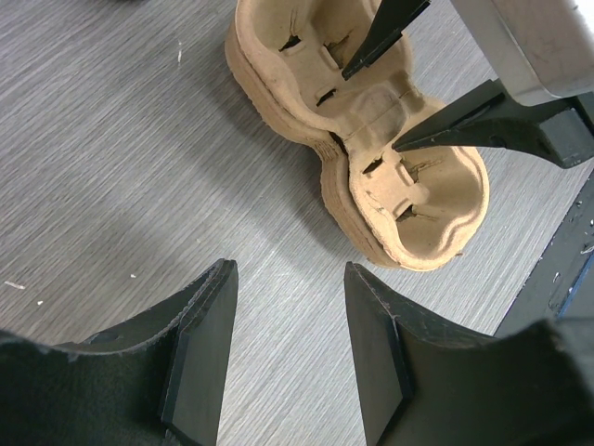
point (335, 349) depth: 298 mm
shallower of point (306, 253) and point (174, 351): Point (174, 351)
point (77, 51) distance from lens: 242 mm
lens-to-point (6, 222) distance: 224 mm
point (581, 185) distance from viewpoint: 414 mm
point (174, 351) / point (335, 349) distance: 244 mm
